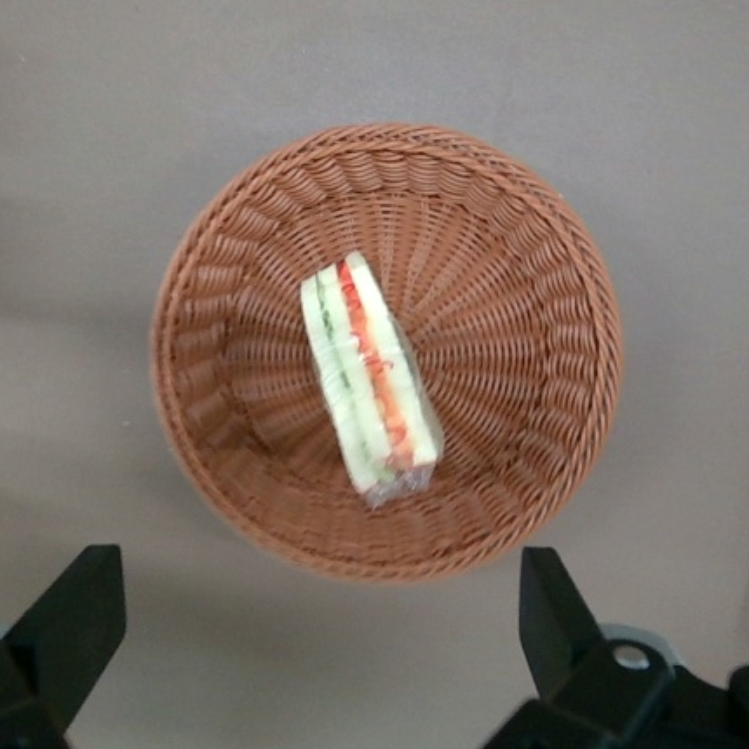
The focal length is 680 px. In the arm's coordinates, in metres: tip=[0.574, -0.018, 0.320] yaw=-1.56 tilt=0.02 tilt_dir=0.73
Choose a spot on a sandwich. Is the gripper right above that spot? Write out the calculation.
Sandwich: at (368, 377)
Spot straight below the gripper: (358, 376)
Gap right in the image ≈ 0.006 m
Gap up in the image ≈ 0.000 m
Image right, in the arm's axes = (cos(yaw), sin(yaw)) = (cos(-1.56), sin(-1.56)) = (0.011, -1.000)
Image up, in the arm's axes = (-sin(yaw), cos(yaw)) = (1.000, 0.011)
Move = gap right × image right + gap up × image up = 0.006 × (0.011, -1.000) + 0.000 × (1.000, 0.011) = (0.000, -0.006) m
Goal = tip + move = (0.574, -0.018) + (0.000, -0.006) = (0.574, -0.024) m
Distance to move = √(0.000² + (-0.006)²) = 0.006 m
Lined up (within 0.02 m)? 0.006 < 0.02, so yes
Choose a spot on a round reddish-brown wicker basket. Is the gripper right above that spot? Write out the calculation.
Round reddish-brown wicker basket: at (216, 263)
Spot straight below the gripper: (358, 376)
Gap right in the image ≈ -0.090 m
Gap up in the image ≈ 0.061 m
Image right, in the arm's axes = (cos(yaw), sin(yaw)) = (cos(-1.56), sin(-1.56)) = (0.011, -1.000)
Image up, in the arm's axes = (-sin(yaw), cos(yaw)) = (1.000, 0.011)
Move = gap right × image right + gap up × image up = -0.090 × (0.011, -1.000) + 0.061 × (1.000, 0.011) = (0.060, 0.091) m
Goal = tip + move = (0.574, -0.018) + (0.060, 0.091) = (0.634, 0.073) m
Distance to move = √(0.060² + 0.091²) = 0.109 m
Lined up (within 0.02 m)? 0.109 ≥ 0.02, so no
